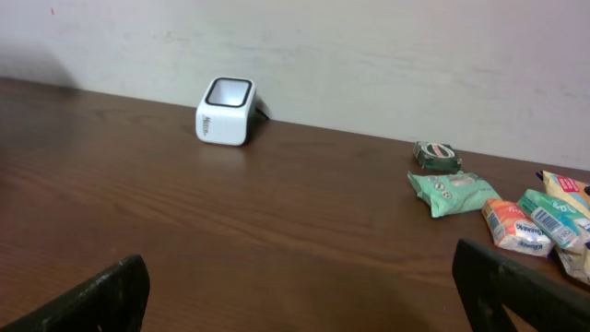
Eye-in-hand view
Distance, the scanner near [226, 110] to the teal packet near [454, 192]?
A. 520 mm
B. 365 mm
B

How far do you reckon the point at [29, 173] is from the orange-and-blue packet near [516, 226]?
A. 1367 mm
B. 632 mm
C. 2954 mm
B

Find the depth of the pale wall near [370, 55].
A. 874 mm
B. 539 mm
B

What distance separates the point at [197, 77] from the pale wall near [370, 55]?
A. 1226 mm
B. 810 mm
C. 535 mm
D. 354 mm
D

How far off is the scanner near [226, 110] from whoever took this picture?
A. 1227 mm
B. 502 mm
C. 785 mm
B

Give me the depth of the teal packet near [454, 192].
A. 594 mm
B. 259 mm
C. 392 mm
C

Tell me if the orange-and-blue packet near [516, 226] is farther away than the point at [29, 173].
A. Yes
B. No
B

